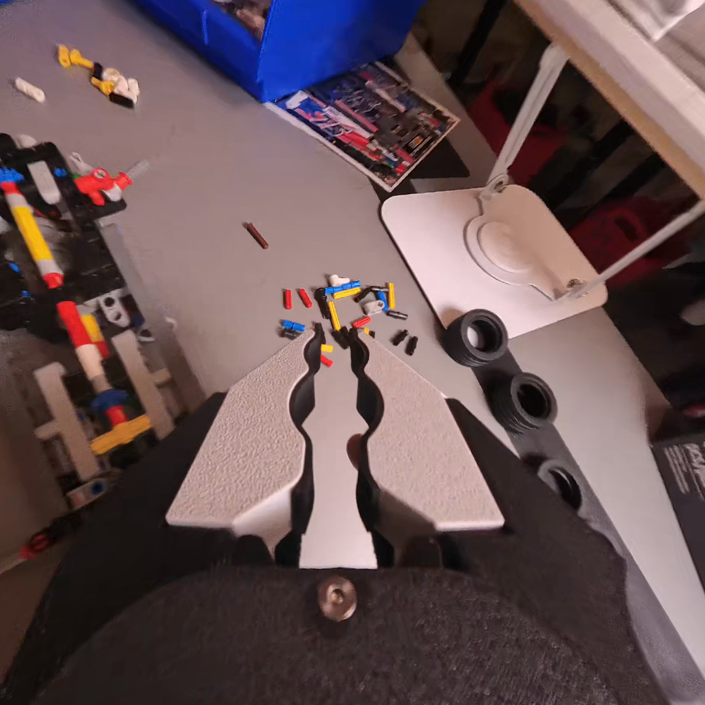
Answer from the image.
Looking at the spot at (191,290) and the spot at (472,372), the camera sits closer to the spot at (191,290).
distance from the black pin at pixel (341,339) to the spot at (53,97) is roughly 11.7 inches
Measured point to point, the spot at (482,232) and the spot at (110,476) are 13.6 inches apart.
Measured from the camera, the black pin at pixel (341,339) is 9.7 inches away.
Of the spot at (655,335) and the spot at (53,97), the shallower in depth is the spot at (53,97).
